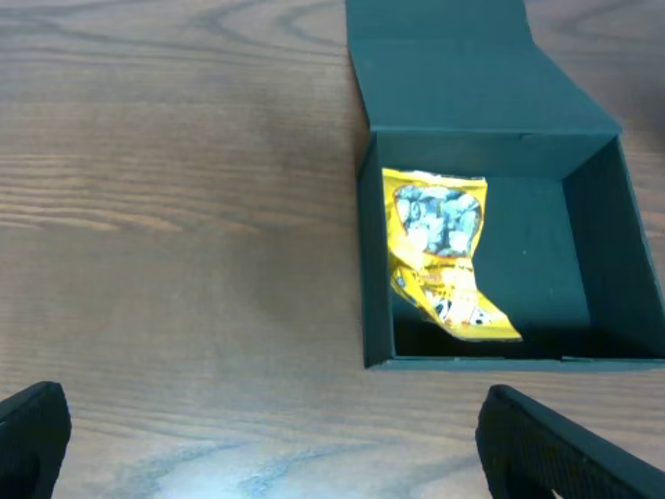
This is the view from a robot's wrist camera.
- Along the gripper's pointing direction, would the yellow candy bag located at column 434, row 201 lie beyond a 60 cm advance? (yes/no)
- no
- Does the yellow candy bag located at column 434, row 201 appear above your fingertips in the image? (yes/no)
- yes
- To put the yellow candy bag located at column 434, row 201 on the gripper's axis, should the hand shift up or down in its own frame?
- down
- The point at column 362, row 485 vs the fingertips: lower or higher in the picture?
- lower
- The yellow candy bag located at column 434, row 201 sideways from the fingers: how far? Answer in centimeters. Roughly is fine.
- 14 cm to the right
